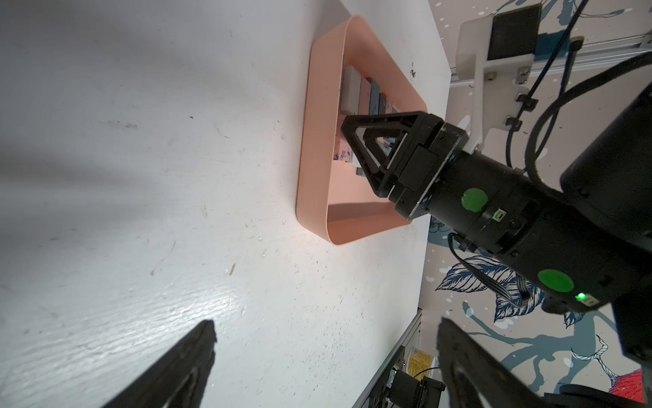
end effector tip to the salmon-pink plastic storage box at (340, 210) distance	190 millimetres
